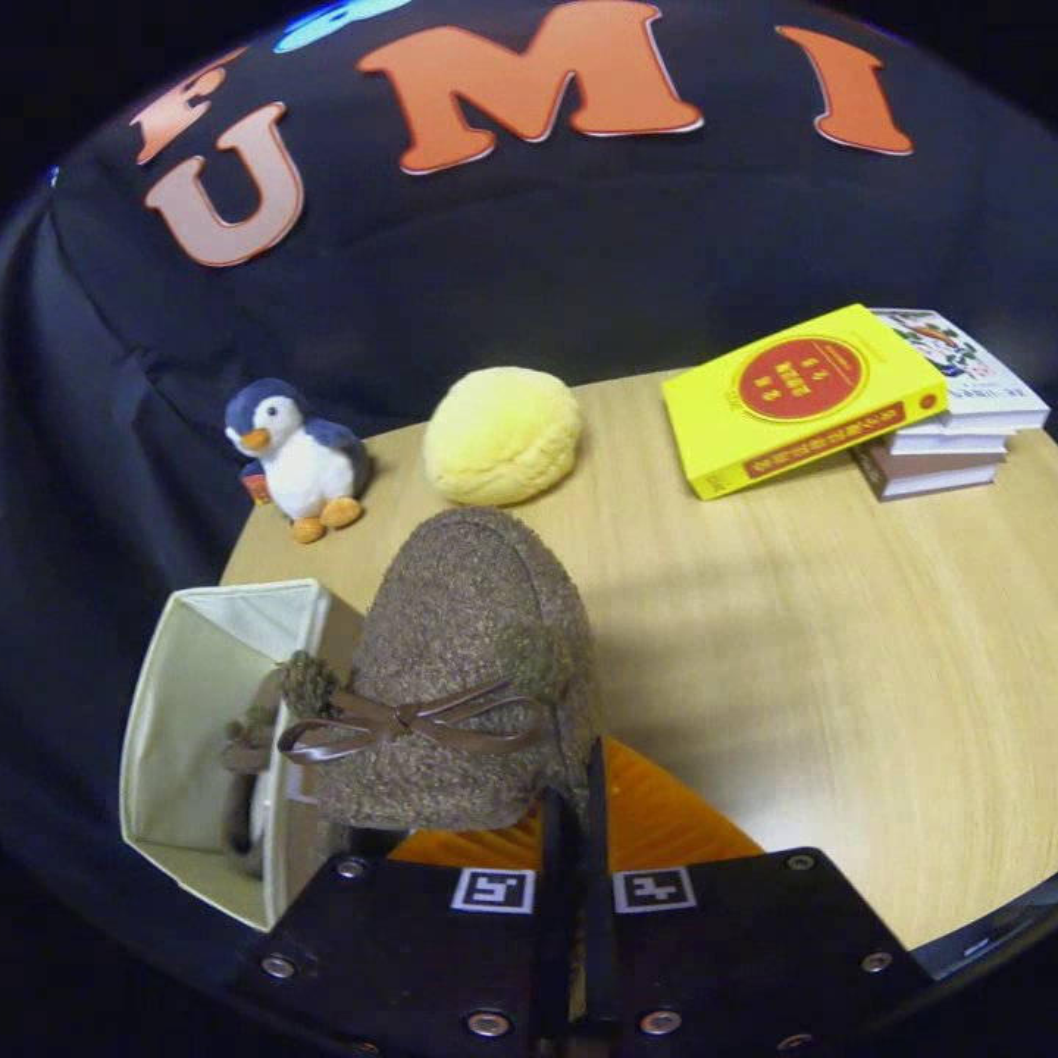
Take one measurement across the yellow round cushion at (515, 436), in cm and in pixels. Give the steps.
Real size ≈ 15.7 cm
Endpoints: (423, 436), (581, 436)
Size in pixels = 581 - 423 = 158 px
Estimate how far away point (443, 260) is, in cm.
51.1
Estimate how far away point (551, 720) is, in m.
0.12
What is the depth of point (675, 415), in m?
0.49
